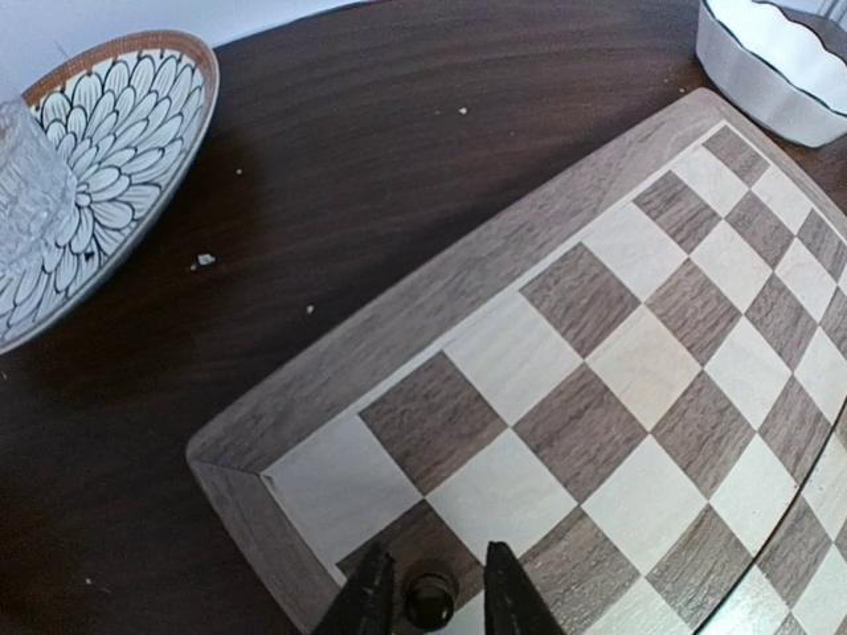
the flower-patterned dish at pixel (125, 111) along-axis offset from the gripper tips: 16.4 centimeters.
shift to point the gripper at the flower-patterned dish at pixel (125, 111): Left 18.3 centimeters; up 12.3 centimeters.
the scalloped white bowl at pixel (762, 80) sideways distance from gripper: Right 18.5 centimeters.
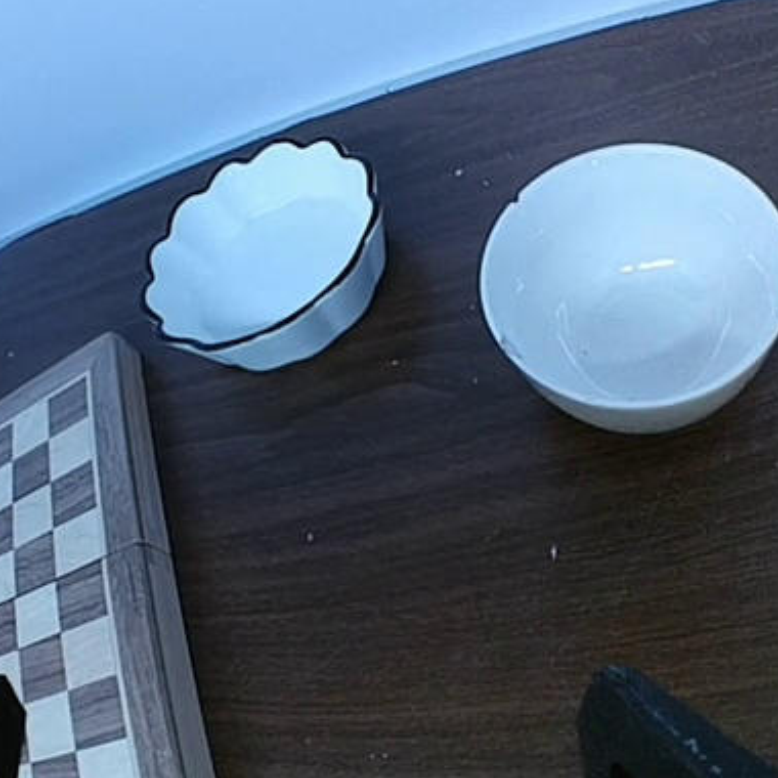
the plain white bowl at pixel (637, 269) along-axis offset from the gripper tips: 19.1 centimeters.
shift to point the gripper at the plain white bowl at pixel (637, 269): Right 14.1 centimeters; up 1.3 centimeters.
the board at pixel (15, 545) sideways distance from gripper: Left 15.1 centimeters.
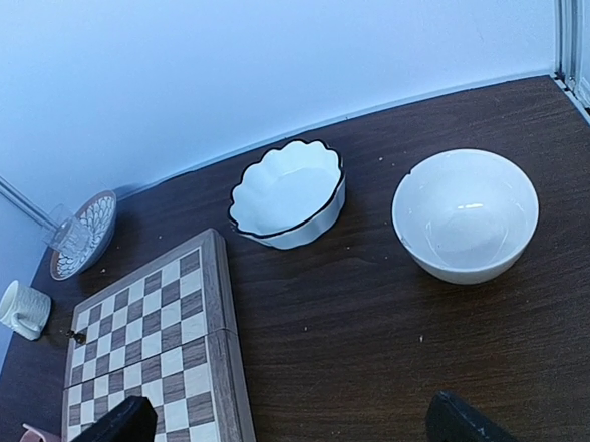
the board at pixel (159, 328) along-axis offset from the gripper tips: 22.5 centimeters.
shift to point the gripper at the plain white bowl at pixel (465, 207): Right 15.6 centimeters; up 0.3 centimeters.
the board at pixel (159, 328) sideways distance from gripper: Left 14.6 centimeters.
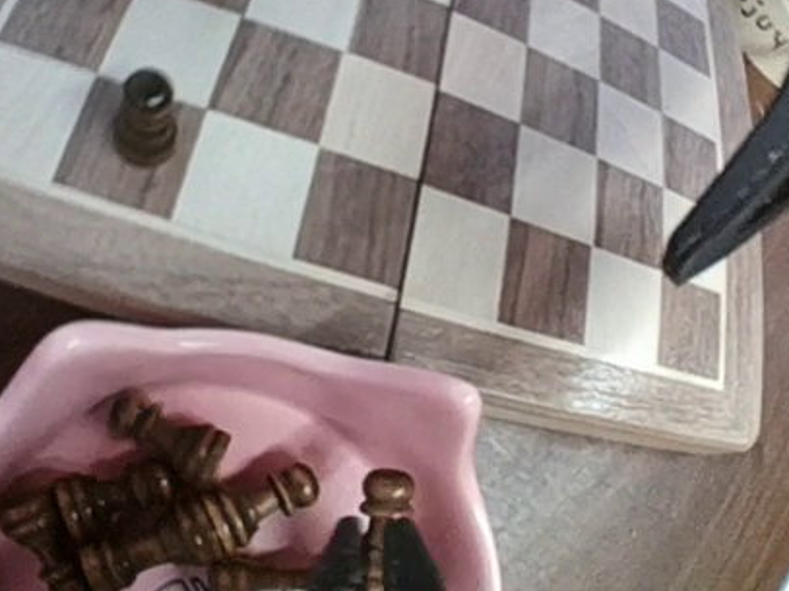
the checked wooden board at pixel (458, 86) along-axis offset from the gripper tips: 12.2 centimeters.
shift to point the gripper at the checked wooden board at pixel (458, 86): Right 2.3 centimeters; up 4.1 centimeters.
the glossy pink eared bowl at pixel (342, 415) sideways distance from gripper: Left 0.9 centimeters.
